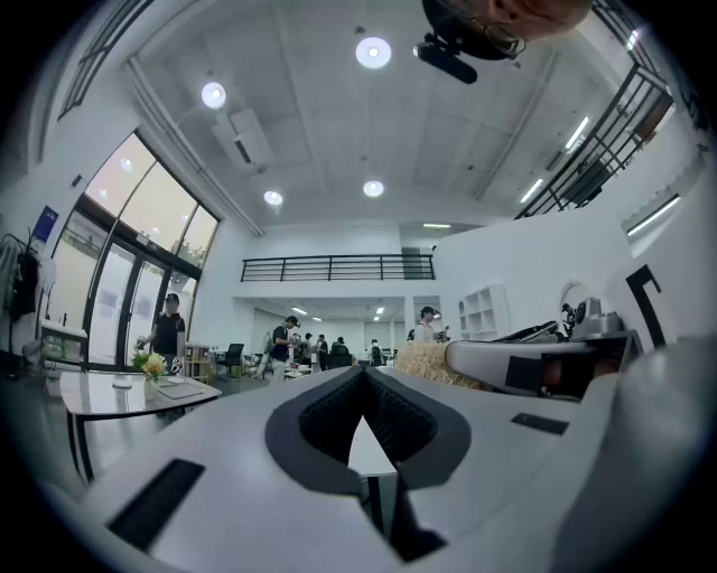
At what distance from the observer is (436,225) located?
5.412 metres

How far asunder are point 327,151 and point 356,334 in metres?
6.183

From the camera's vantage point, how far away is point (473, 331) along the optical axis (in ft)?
8.206

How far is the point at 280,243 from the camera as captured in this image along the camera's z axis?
17.167ft

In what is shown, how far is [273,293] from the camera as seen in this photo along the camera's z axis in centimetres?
456.2

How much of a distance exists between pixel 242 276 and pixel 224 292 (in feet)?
2.740

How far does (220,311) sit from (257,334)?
173.4 centimetres

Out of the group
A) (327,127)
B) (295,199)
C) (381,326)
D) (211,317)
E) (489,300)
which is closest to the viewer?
(489,300)

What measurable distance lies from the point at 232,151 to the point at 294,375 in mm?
5216

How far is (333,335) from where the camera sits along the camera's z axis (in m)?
6.430

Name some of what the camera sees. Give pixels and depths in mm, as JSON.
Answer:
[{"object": "scrubber", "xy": [426, 362], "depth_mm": 148}]

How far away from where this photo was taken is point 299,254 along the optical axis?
199.59 inches

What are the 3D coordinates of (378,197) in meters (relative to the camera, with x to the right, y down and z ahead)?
(0.588, -2.876, 5.298)

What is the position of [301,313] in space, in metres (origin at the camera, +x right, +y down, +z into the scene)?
(-2.311, 1.229, 6.383)

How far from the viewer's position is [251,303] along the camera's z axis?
5217mm

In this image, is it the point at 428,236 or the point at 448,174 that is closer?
the point at 448,174

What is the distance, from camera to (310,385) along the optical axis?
0.073 metres

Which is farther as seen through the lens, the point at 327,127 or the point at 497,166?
the point at 497,166
